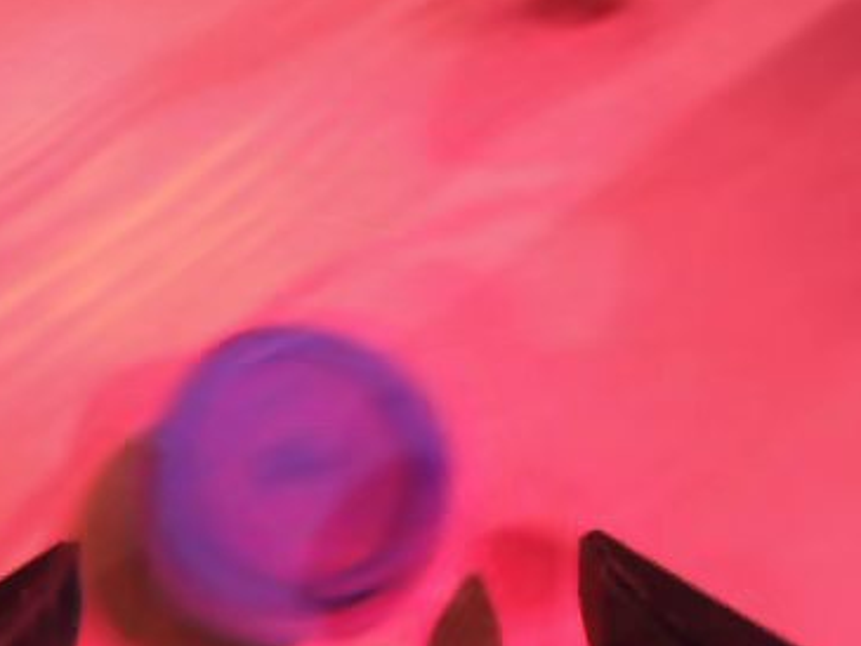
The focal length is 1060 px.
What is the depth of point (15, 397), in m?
0.15
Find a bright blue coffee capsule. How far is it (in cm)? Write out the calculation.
Position in the image: (300, 444)
Edges: (287, 642), (312, 331)
Size in the image = √((312 − 287)² + (642 − 331)²) = 312 px
Physical size ≈ 3.4 cm
Distance = focal length × physical size ÷ size in the image = 1060 × 3.4 ÷ 312 = 11.6 cm
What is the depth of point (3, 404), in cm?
15.4
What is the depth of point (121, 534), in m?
0.15
